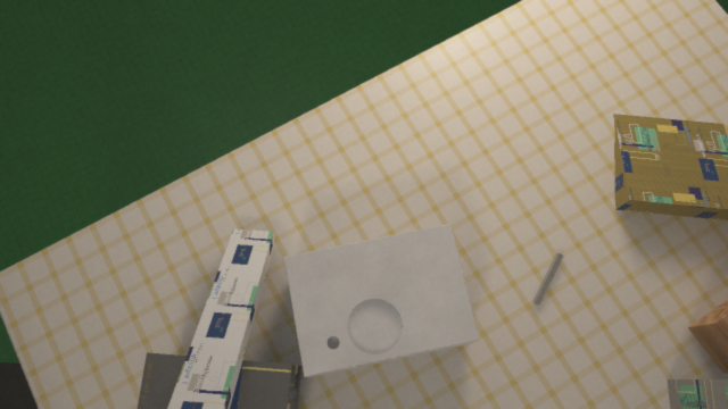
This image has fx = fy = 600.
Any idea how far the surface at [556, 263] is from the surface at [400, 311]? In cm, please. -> 18.7 centimetres
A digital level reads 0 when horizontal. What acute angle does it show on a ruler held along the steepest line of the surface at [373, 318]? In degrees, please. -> 0 degrees
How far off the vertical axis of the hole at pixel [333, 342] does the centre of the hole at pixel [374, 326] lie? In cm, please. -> 4.0 centimetres
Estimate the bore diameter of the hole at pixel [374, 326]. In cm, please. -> 4.9 centimetres
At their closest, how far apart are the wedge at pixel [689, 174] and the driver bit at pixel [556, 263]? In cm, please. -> 8.0 centimetres
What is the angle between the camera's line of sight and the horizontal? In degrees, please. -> 74 degrees
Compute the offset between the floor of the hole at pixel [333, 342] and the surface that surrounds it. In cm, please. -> 0.7 centimetres
